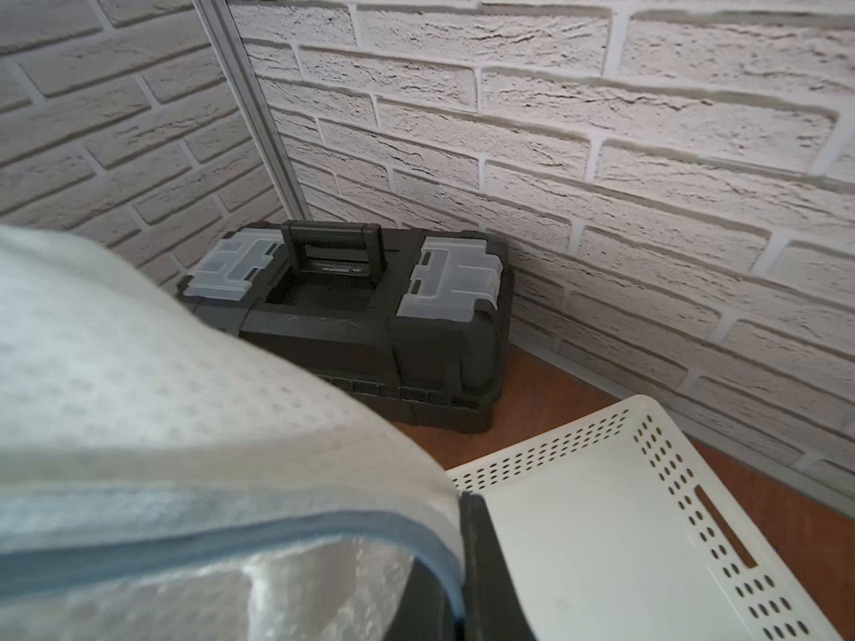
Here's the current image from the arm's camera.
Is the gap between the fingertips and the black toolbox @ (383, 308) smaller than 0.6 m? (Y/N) Y
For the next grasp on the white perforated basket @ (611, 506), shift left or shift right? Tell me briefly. Right!
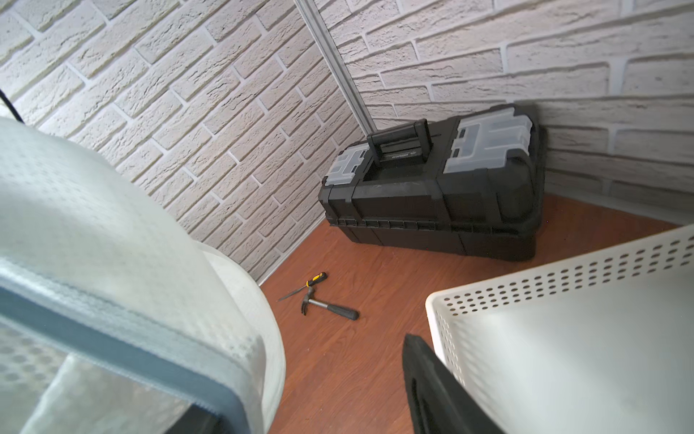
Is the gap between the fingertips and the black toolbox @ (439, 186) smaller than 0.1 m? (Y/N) N
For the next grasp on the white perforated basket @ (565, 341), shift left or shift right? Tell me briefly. Right!
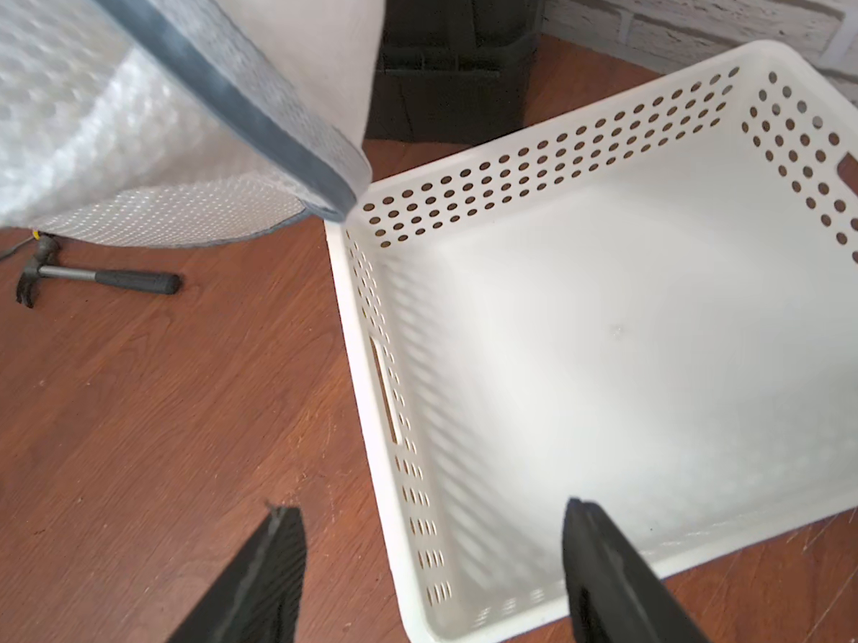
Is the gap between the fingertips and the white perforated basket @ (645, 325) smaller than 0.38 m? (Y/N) Y
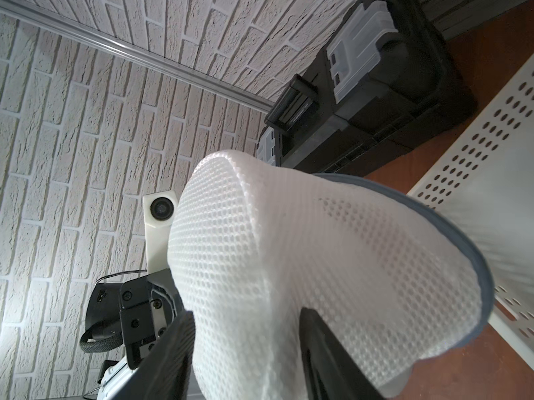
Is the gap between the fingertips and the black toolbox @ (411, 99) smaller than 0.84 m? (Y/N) Y
